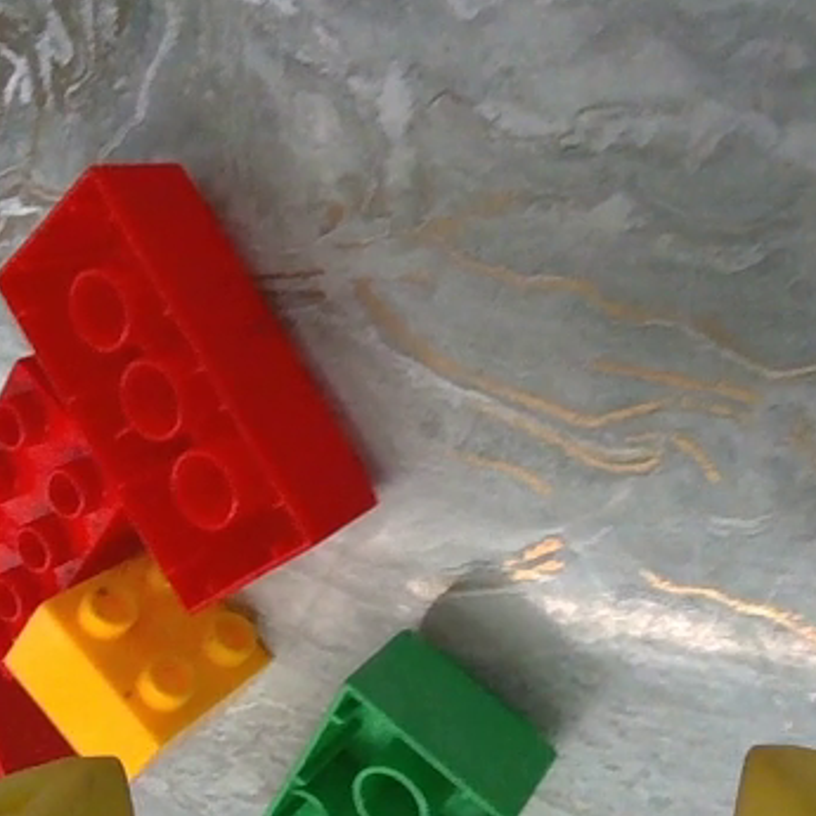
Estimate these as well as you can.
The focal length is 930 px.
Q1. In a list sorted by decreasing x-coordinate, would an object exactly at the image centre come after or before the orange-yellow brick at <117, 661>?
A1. before

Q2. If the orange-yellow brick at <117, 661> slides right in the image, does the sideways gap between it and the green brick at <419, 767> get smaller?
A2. yes

